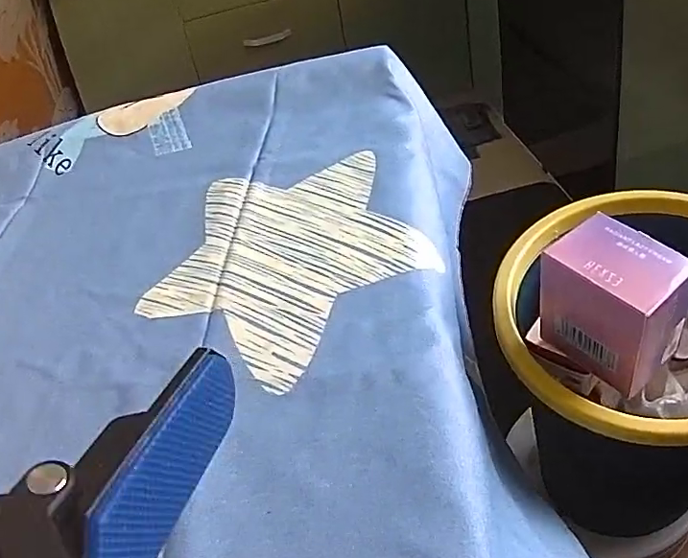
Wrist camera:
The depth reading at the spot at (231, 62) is 65.8 in.
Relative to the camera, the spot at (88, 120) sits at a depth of 23.7 in.
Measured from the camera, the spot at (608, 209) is 17.2 in away.
